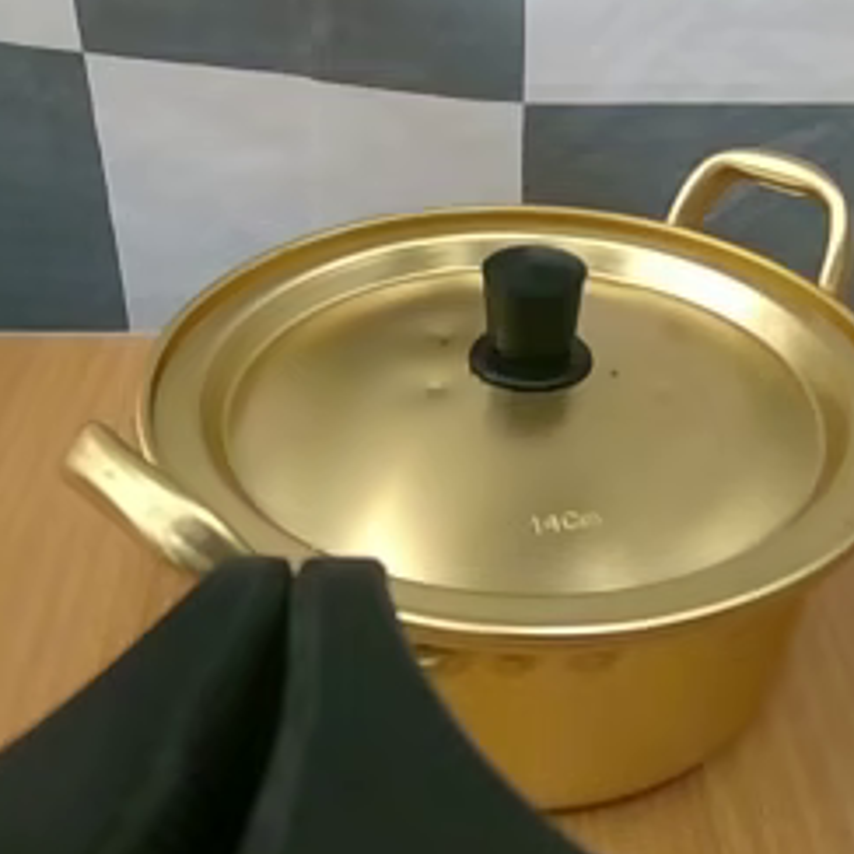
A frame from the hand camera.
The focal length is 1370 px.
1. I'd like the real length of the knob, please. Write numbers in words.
Thirty-one millimetres
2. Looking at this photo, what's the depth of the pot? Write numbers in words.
Two hundred thirty-seven millimetres
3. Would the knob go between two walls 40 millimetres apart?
Yes
